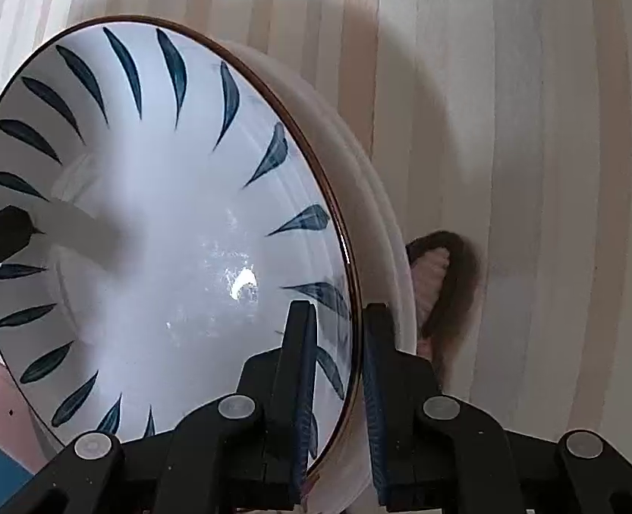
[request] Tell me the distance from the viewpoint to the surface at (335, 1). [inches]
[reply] around 6.6 in
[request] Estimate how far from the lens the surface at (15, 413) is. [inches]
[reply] around 11.2 in
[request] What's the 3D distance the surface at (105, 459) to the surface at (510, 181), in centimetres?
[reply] around 14.3 cm
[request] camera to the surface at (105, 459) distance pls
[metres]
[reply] around 0.066 m
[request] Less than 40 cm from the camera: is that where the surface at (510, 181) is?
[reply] yes
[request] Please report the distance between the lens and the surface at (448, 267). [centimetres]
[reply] around 16.0 cm
